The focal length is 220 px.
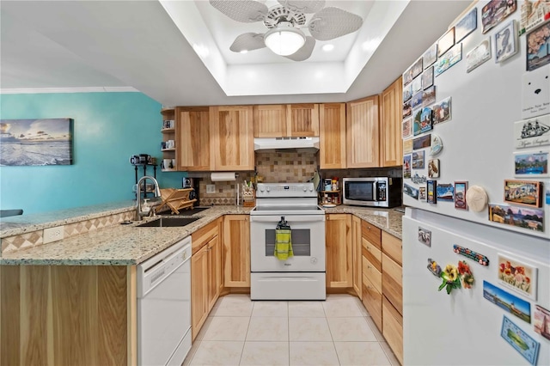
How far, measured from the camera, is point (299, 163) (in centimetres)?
297

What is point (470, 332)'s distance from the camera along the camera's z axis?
66 cm

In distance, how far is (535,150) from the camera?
485 mm

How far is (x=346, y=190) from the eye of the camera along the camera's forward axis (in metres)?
2.62

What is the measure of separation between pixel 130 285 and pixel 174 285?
0.37 metres

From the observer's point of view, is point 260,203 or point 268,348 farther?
point 260,203

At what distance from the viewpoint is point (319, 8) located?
121cm

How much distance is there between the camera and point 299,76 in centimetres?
241

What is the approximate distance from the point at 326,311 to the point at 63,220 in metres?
2.18

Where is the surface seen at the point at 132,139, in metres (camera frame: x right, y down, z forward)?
(-1.97, -0.60, 3.02)

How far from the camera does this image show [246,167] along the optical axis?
2717 millimetres

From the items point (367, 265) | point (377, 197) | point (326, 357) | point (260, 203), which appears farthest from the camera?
point (260, 203)

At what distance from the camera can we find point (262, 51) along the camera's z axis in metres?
2.19

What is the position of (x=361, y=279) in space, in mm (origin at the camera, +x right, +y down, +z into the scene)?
(844, 944, 2131)

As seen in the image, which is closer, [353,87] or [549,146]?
[549,146]

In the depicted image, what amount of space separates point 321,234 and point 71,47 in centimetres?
252

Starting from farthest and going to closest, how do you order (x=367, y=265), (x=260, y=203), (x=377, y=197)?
(x=260, y=203) → (x=377, y=197) → (x=367, y=265)

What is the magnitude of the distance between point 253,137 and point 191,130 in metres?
0.78

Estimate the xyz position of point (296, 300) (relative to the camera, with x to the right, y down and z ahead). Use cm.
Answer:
(23, 121, 225)

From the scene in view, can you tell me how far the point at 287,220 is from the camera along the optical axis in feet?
7.45

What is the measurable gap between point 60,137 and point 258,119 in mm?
2781

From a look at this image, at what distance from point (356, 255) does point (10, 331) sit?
7.87 ft

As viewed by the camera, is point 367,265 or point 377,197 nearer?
point 367,265
